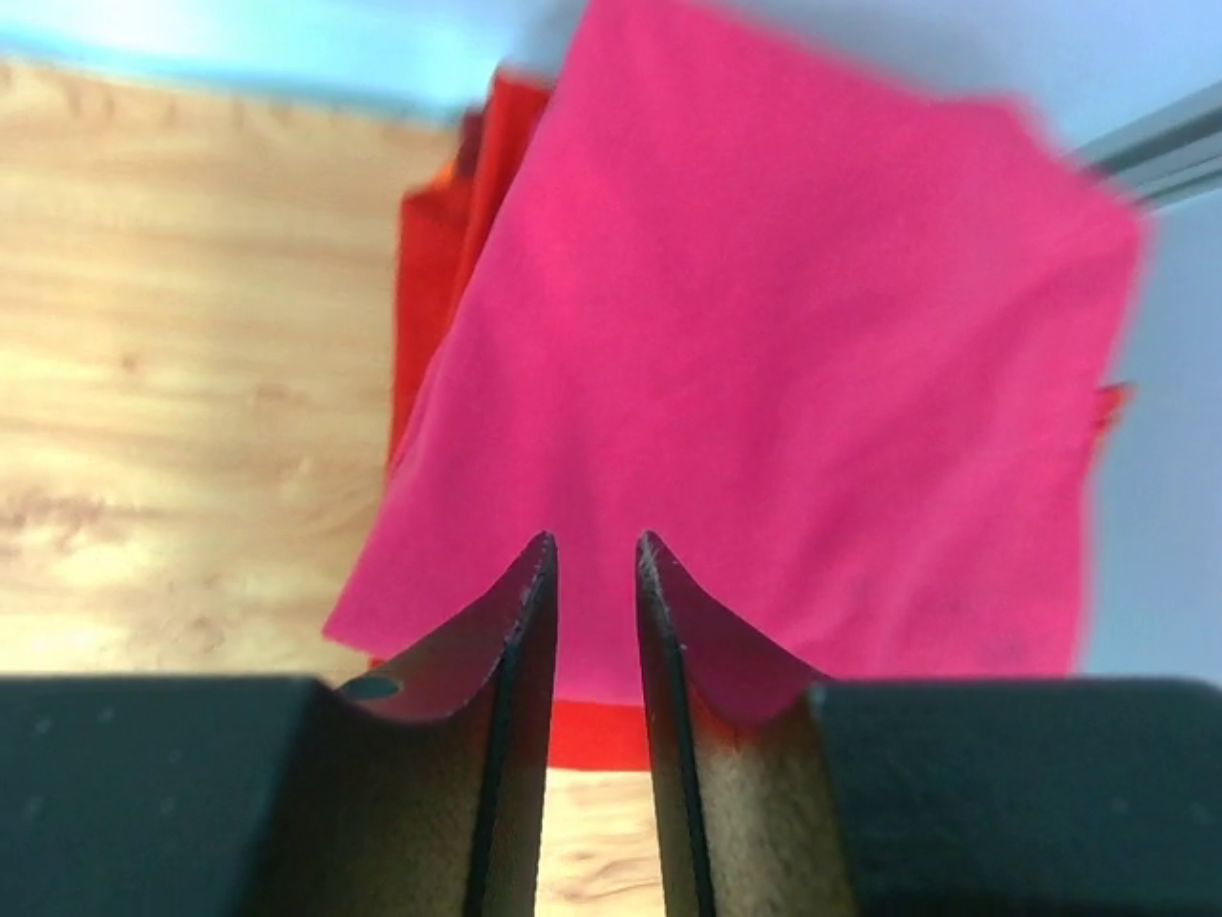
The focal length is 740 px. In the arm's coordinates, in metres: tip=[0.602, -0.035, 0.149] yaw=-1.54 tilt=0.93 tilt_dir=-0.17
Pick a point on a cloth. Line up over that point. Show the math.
Cloth: at (804, 344)
Where the gripper would land: (508, 523)
Offset right in the image ≈ 0.084 m
Offset up in the image ≈ 0.058 m
Image right, in the arm's axes = (cos(yaw), sin(yaw)) = (cos(-1.54), sin(-1.54)) = (0.031, -1.000)
Image up, in the arm's axes = (-sin(yaw), cos(yaw)) = (1.000, 0.031)
Move = offset right × image right + offset up × image up = 0.084 × (0.031, -1.000) + 0.058 × (1.000, 0.031) = (0.061, -0.082) m
New position = tip + move = (0.602, -0.035) + (0.061, -0.082) = (0.663, -0.117) m
Length of the move = √(0.061² + (-0.082)²) = 0.102 m
Lined up already (within 0.02 m)? 0.102 ≥ 0.02, so no
